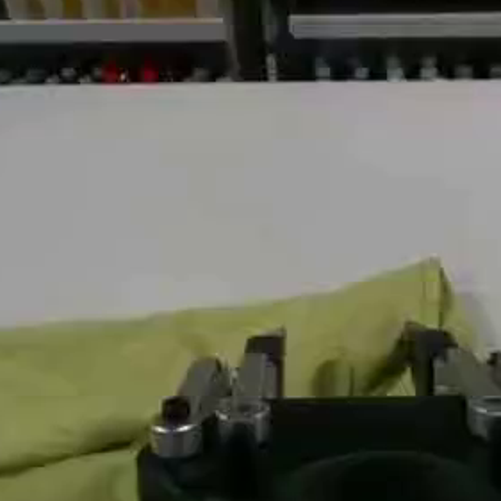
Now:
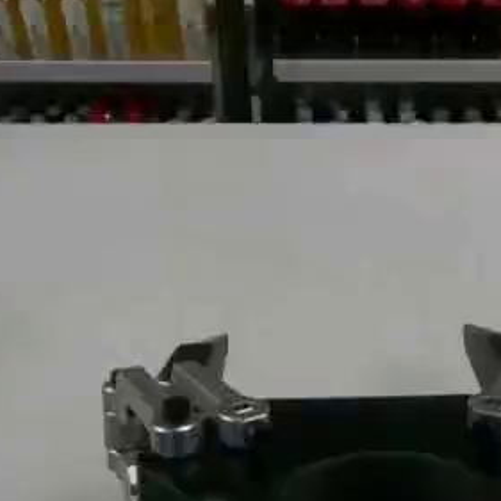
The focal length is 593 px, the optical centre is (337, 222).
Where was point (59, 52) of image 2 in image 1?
[71, 11]
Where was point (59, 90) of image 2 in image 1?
[72, 50]
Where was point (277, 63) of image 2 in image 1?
[293, 19]
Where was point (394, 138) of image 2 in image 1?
[413, 98]
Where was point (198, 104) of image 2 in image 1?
[215, 62]
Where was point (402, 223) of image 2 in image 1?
[416, 190]
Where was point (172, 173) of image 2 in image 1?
[176, 138]
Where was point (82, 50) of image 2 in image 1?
[94, 9]
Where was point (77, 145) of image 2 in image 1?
[81, 108]
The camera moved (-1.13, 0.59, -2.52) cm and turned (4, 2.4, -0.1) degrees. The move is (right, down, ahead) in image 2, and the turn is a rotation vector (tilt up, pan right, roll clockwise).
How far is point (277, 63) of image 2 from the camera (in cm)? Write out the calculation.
Same point in image 1: (293, 19)
Lens distortion: small
Corrected for the turn = (293, 19) rotated by (-4, -2.4, 0.1) degrees = (269, 63)
Disparity in x = 269 - 277 = -8 px, too small to triangulate
Depth ≈ 107.8 cm
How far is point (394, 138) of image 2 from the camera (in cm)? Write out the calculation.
Same point in image 1: (413, 98)
Lens distortion: small
Corrected for the turn = (413, 98) rotated by (-4, -2.4, 0.1) degrees = (387, 141)
Disparity in x = 387 - 394 = -7 px, too small to triangulate
Depth ≈ 61.4 cm
